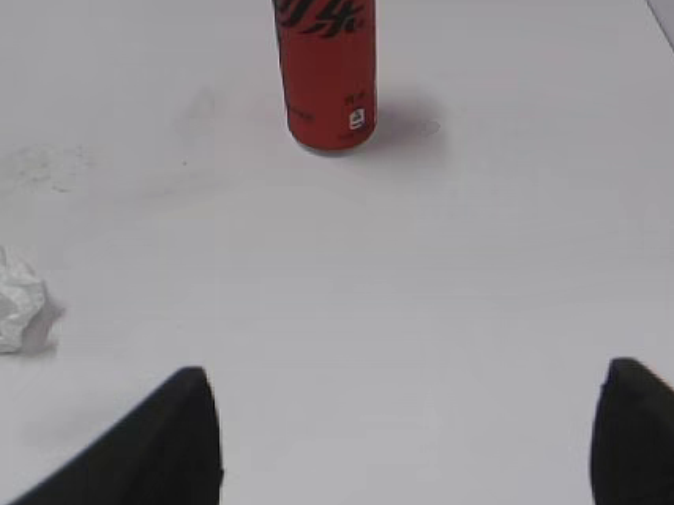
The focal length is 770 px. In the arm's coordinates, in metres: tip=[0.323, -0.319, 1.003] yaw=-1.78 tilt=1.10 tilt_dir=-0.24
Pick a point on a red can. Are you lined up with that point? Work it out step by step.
Red can: at (321, 29)
Where the gripper would land if it went straight down: below the image
Gap right in the image: about -0.034 m
Gap up in the image: about 0.296 m
Image right, in the arm's axes = (cos(yaw), sin(yaw)) = (cos(-1.78), sin(-1.78)) = (-0.208, -0.978)
Image up, in the arm's axes = (-sin(yaw), cos(yaw)) = (0.978, -0.208)
Move = gap right * image right + gap up * image up = -0.034 * (-0.208, -0.978) + 0.296 * (0.978, -0.208) = (0.297, -0.028) m
Target = tip + move = (0.323, -0.319) + (0.297, -0.028) = (0.620, -0.347) m
Distance to move = sqrt(0.297^2 + (-0.028)^2) = 0.298 m
Lined up (within 0.02 m)? 0.298 >= 0.02, so no
